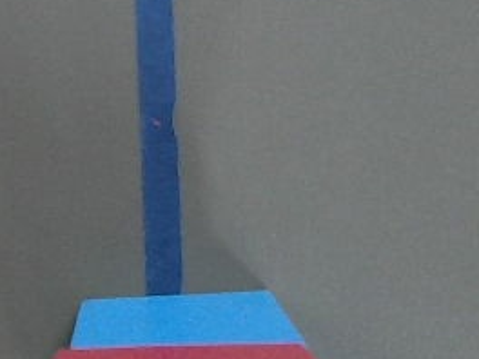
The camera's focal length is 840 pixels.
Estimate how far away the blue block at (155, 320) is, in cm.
20.0
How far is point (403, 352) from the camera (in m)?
0.224
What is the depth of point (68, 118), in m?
0.223
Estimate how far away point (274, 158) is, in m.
0.223
